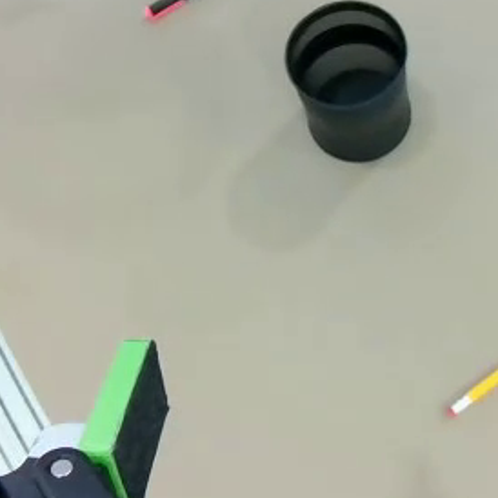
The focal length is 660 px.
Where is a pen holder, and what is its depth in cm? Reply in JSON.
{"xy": [349, 46], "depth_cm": 47.6}
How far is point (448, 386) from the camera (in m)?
0.440
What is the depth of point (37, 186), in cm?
54.5
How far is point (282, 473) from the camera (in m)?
0.433
